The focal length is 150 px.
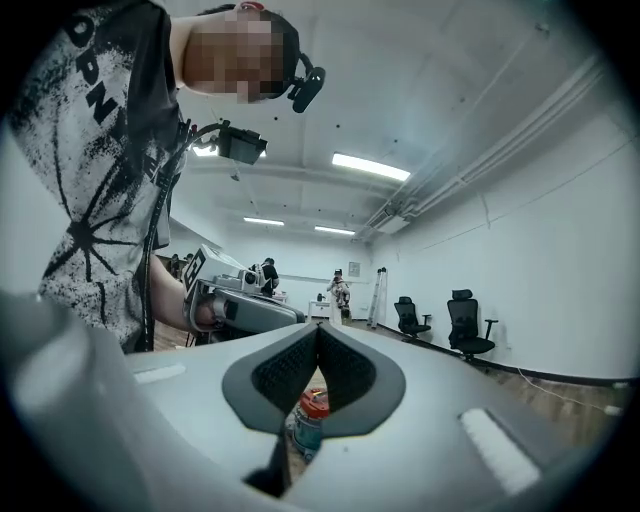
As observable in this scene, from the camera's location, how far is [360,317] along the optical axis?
18.403ft

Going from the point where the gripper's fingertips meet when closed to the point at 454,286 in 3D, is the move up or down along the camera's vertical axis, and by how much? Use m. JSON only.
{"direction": "down", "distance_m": 0.613}

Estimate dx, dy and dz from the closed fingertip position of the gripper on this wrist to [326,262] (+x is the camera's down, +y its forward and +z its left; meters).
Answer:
(0.398, 5.886, -0.263)

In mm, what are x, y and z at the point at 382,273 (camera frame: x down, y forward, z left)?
(764, 4909, -2138)

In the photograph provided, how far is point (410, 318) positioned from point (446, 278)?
1224 mm

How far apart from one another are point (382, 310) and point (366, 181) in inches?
157.35

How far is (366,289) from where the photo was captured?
588.2 cm

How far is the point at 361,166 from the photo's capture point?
2.04m

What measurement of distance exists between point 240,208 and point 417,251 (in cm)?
574.4

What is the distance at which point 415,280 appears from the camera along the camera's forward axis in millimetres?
3398

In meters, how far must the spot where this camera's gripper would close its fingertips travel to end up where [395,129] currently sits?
3.26

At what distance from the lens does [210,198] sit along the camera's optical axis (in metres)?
4.34

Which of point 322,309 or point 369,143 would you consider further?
point 322,309

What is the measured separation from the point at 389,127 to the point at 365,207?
7.759ft

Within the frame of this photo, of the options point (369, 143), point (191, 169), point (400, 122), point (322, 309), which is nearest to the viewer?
point (400, 122)

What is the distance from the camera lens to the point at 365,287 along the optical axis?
590.1 centimetres

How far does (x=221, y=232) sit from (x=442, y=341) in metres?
7.67

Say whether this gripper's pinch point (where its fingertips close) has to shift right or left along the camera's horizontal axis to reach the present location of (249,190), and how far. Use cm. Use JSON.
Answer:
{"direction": "left", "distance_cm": 198.8}

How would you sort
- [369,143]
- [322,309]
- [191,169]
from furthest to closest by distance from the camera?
1. [322,309]
2. [191,169]
3. [369,143]

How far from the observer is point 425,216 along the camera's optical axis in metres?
3.26

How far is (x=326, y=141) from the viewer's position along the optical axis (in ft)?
8.34

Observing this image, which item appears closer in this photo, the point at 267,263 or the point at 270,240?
the point at 267,263

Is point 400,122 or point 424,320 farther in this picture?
point 424,320

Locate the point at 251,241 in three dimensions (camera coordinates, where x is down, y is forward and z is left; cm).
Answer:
(-39.8, 581.7, 279.6)

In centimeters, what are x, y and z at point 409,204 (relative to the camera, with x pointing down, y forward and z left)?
(-106.6, 305.8, -203.6)

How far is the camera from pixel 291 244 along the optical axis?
5.98 metres

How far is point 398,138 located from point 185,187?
5.60 meters
